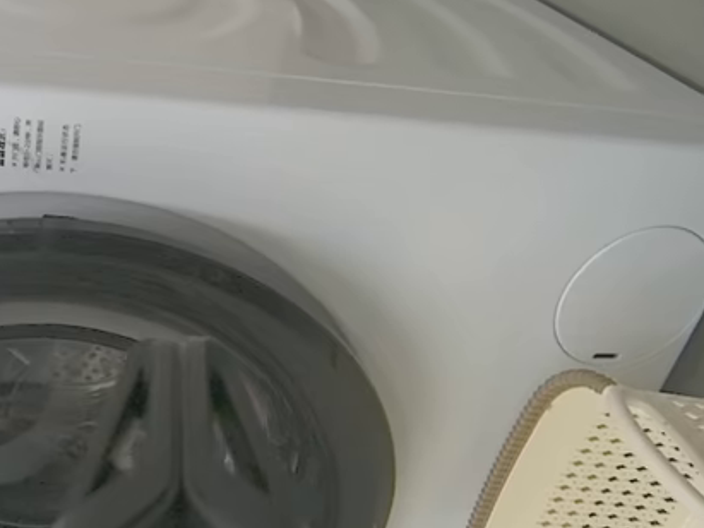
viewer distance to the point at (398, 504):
64.0 cm
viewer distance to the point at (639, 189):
52.7 cm
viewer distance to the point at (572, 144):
49.8 cm
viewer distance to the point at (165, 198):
44.8 cm
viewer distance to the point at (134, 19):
51.0 cm
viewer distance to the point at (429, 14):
65.3 cm
